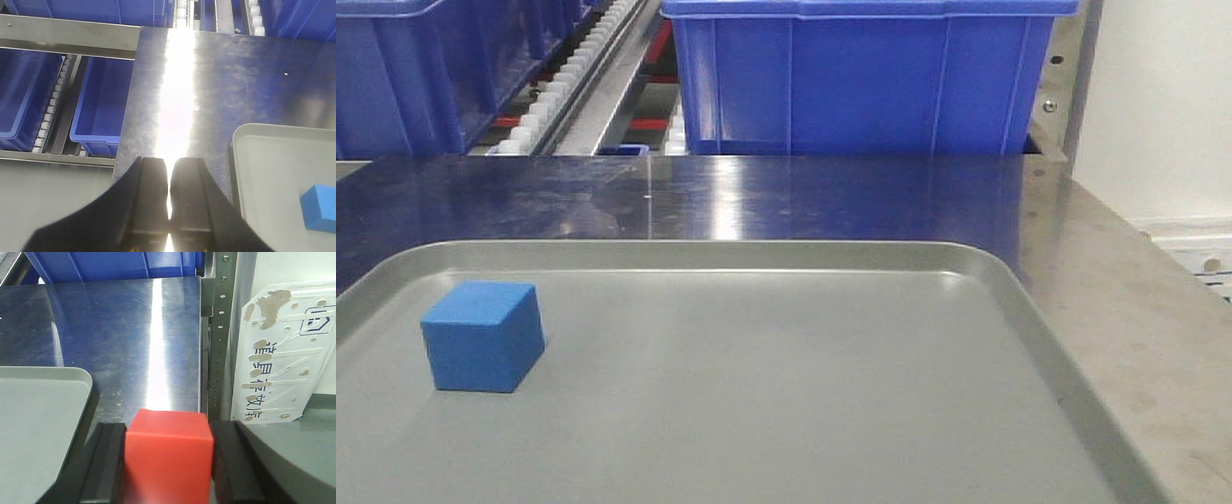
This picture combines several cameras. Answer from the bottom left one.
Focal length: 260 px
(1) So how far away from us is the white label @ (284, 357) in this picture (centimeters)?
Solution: ~87.6 centimeters
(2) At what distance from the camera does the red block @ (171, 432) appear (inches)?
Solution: ~3.9 inches
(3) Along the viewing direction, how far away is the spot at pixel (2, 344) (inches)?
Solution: ~16.2 inches
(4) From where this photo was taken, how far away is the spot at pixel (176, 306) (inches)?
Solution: ~17.3 inches
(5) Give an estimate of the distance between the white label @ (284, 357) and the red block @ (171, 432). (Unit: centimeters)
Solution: ~87.0 centimeters
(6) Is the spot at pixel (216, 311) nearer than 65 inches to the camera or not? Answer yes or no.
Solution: Yes
